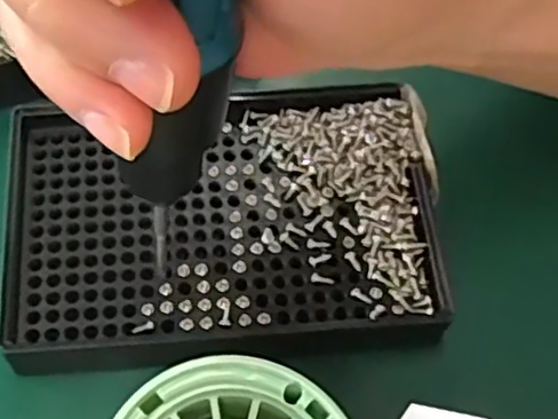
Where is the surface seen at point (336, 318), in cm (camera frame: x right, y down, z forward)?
(1.8, 3.4, 22.6)

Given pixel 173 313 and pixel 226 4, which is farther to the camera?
pixel 173 313

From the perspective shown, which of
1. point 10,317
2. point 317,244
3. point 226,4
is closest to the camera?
point 226,4

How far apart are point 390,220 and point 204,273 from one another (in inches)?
2.47

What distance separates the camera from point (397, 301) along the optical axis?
230 millimetres

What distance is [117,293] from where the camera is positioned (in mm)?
225

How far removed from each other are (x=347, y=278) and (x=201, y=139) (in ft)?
0.266

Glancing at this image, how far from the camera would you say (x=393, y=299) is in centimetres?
23.0

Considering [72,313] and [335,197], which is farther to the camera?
[335,197]

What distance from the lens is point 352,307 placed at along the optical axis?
9.00 inches

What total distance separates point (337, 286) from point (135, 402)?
0.084m

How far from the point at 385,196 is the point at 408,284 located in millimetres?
31

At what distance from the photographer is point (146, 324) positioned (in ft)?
0.724

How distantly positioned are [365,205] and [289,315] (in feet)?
0.149

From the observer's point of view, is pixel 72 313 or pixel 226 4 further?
pixel 72 313

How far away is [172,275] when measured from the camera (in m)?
0.229

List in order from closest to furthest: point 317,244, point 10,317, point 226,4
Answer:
point 226,4, point 10,317, point 317,244

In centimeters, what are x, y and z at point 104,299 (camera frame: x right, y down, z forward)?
(-5.5, 2.8, 22.4)

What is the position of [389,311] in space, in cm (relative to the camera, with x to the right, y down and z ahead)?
(3.4, 3.2, 22.8)

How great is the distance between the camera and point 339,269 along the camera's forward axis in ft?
0.767

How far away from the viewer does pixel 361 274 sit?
0.764ft

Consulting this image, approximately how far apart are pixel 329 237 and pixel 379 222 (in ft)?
0.055

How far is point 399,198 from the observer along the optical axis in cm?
24.3
